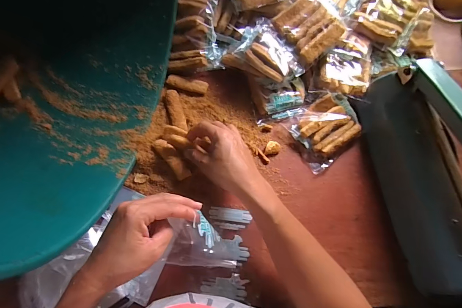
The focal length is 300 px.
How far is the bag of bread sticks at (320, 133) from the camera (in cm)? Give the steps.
Endpoints: (285, 111), (323, 171)
Real span: about 11.0 cm
Span in the image = sqrt((323 - 285)^2 + (171 - 111)^2) = 71 px
Distance = focal length * real span / span in the image = 300 * 11.0 / 71 = 46.5 cm
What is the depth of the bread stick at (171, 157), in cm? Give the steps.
Endpoints: (156, 139), (187, 177)
Real span: about 7.3 cm
Span in the image = sqrt((187 - 156)^2 + (177 - 139)^2) = 49 px
Distance = focal length * real span / span in the image = 300 * 7.3 / 49 = 44.7 cm
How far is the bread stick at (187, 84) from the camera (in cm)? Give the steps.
Endpoints: (165, 80), (207, 89)
Real span: about 7.0 cm
Span in the image = sqrt((207 - 165)^2 + (89 - 80)^2) = 43 px
Distance = focal length * real span / span in the image = 300 * 7.0 / 43 = 48.8 cm
